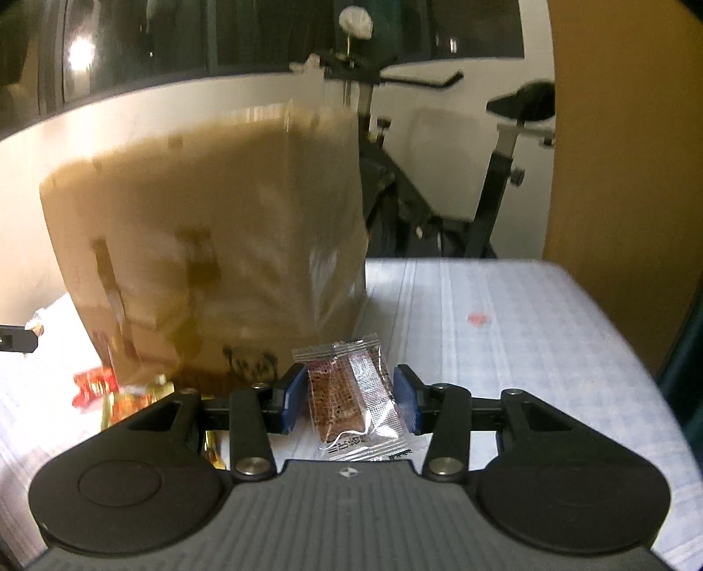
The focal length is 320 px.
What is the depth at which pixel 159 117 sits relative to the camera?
955mm

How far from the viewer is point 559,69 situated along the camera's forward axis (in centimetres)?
35.9

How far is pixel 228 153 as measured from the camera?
15.6cm

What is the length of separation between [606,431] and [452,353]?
0.565 feet

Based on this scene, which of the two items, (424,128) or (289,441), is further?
(424,128)

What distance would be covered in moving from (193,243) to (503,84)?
1182mm

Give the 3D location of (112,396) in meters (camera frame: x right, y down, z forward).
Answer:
(-0.239, 0.104, 0.256)

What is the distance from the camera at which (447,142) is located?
117.8 cm

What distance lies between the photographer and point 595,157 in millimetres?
380

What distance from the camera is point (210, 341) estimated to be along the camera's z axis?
0.23 m

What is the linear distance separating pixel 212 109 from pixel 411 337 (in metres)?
1.24

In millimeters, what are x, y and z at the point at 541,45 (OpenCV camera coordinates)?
(640, -823, 711)

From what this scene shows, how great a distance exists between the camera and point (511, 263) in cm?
48.7

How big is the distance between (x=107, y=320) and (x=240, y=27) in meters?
1.54

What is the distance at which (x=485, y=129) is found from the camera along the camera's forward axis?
1.03 metres

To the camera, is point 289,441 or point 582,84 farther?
point 582,84

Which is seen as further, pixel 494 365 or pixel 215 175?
pixel 494 365

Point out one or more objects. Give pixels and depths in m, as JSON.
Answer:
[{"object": "checked bench", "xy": [505, 343], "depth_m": 0.315}, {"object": "brown square snack", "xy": [352, 395], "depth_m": 0.134}]
